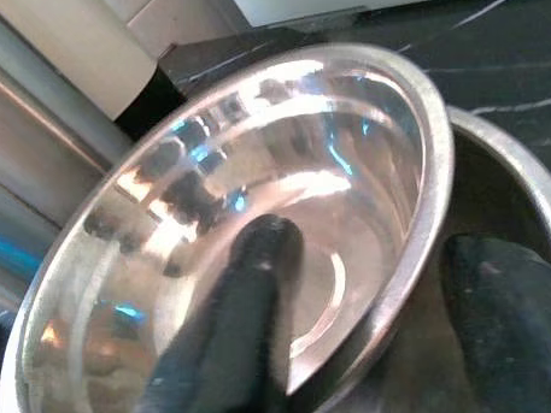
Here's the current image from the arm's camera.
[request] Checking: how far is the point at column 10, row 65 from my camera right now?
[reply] 22.8 cm
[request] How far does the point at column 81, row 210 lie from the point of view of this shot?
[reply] 19.5 cm
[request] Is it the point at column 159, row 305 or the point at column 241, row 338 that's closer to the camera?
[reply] The point at column 241, row 338
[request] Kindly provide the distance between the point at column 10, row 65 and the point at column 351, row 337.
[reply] 21.4 cm
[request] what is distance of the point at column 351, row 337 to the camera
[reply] 8.4 cm
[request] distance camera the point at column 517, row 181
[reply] 11.2 cm
